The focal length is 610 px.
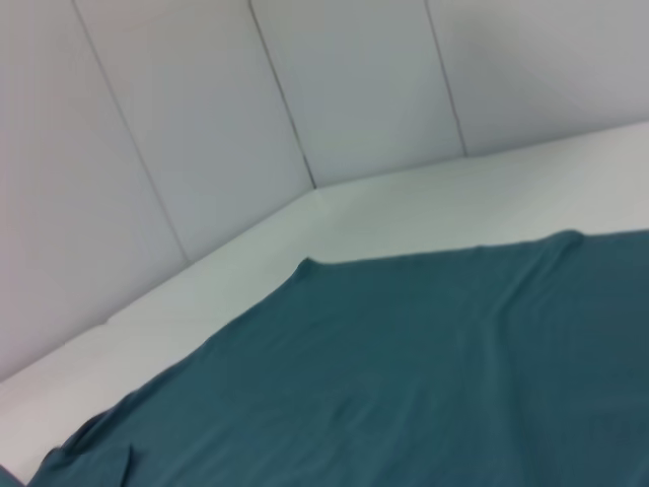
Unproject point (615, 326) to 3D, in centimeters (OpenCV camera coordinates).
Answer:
(21.3, 6.0, 46.5)

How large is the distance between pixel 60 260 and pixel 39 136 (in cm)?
19.5

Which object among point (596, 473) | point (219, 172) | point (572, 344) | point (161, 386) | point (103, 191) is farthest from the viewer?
point (219, 172)

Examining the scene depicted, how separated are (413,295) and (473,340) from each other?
14.5 centimetres

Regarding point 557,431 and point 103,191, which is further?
point 103,191

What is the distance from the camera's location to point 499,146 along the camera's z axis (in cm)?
111.4

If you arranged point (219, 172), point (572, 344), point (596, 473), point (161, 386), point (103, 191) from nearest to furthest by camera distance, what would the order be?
point (596, 473) < point (572, 344) < point (161, 386) < point (103, 191) < point (219, 172)

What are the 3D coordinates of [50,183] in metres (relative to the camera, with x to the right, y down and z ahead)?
(-0.438, -0.098, 0.970)

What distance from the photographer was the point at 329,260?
0.889 m

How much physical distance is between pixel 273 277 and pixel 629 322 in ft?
1.765

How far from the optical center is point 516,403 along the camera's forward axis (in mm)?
414

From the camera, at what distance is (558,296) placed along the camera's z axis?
0.540m

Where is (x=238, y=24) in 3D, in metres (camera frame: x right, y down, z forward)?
(-0.186, -0.448, 1.255)

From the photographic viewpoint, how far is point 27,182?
0.945 metres

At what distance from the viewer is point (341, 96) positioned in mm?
1252

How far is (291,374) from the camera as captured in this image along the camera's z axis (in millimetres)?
581

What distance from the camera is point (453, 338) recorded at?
21.00 inches

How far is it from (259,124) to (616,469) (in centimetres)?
108.1

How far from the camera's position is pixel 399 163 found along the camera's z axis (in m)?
1.254

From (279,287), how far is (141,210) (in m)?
0.380

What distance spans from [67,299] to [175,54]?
0.487m

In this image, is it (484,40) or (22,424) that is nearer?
(22,424)

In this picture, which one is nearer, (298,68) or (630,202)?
(630,202)
